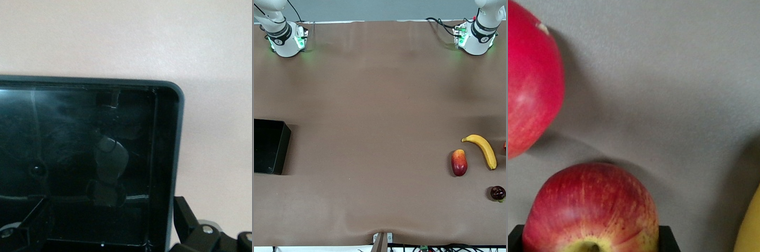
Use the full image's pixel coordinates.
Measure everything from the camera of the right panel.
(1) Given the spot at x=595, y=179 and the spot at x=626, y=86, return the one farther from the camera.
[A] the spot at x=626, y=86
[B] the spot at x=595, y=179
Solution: A
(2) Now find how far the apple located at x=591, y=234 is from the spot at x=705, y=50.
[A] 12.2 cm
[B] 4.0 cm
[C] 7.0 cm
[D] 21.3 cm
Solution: A
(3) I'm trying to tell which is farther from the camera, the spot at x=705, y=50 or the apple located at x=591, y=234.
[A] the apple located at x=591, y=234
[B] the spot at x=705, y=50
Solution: B
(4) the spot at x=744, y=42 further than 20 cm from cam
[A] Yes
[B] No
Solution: B
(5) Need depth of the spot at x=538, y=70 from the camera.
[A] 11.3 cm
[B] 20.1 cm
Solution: A
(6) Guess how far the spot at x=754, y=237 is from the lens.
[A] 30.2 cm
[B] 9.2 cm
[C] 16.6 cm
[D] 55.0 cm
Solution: C
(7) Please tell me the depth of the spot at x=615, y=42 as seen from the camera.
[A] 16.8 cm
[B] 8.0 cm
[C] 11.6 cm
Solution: A
